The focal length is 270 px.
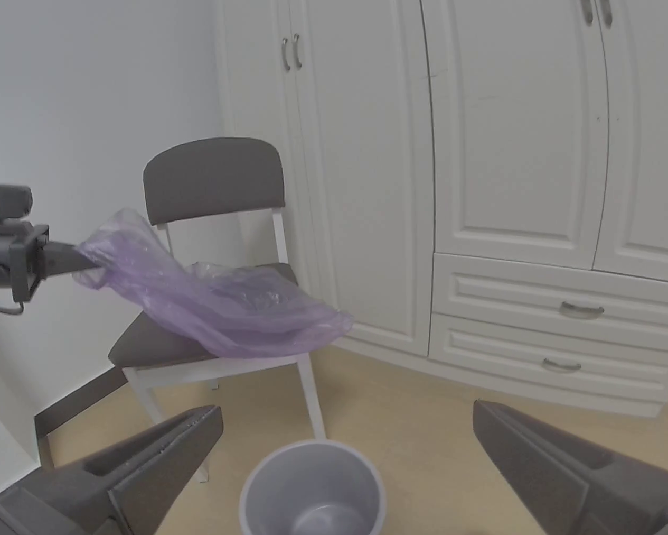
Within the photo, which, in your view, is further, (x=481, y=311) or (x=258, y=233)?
(x=258, y=233)

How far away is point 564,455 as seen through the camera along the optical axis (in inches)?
1.79

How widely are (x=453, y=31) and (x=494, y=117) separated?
0.222 metres

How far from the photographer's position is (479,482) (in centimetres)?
49.2

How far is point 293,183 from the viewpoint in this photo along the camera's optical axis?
883 mm

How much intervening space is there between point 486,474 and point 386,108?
94.4cm

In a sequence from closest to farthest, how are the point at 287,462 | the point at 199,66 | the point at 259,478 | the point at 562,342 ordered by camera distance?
the point at 259,478, the point at 287,462, the point at 562,342, the point at 199,66

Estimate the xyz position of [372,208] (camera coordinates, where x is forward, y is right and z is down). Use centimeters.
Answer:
(76.0, 10.9, -16.8)

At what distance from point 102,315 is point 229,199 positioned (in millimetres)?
723

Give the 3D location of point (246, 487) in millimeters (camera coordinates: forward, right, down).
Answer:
(357, -145, 355)

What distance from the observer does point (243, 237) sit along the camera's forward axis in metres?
1.135

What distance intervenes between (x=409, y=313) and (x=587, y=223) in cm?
54.1

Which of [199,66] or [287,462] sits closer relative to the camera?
[287,462]

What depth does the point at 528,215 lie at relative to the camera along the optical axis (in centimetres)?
53.7

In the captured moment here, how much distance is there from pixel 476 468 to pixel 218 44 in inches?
63.37

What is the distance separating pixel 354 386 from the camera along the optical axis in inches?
34.40

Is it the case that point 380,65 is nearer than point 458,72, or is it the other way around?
point 458,72

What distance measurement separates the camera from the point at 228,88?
2.921ft

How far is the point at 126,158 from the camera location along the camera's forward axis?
0.854 metres

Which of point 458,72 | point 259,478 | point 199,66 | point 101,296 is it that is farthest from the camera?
point 199,66

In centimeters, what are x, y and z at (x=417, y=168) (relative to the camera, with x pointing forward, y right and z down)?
(64.6, 21.0, -24.7)

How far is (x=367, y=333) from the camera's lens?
0.948 meters

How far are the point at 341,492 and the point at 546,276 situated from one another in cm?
67.0
